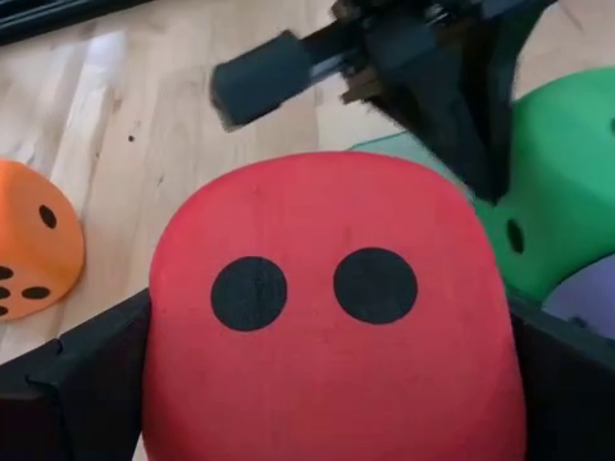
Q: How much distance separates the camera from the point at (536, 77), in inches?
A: Around 10.3 inches
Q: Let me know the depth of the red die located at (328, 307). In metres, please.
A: Around 0.088 metres
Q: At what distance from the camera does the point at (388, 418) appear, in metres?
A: Around 0.077 metres
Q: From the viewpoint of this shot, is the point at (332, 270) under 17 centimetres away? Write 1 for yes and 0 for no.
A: 1
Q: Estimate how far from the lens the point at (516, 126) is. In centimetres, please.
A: Around 16.6 centimetres
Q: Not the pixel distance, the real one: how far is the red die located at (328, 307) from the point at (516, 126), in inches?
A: Around 4.8 inches
